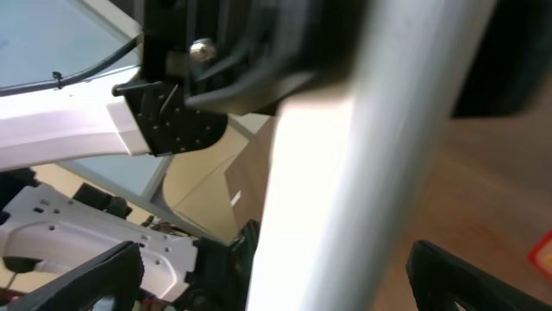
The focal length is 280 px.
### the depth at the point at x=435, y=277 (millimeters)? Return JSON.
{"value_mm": 83}

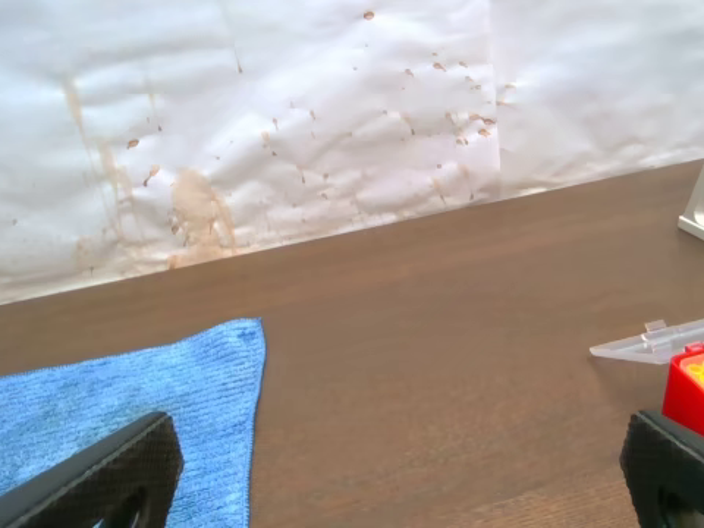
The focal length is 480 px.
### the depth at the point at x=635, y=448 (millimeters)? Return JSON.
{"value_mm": 84}

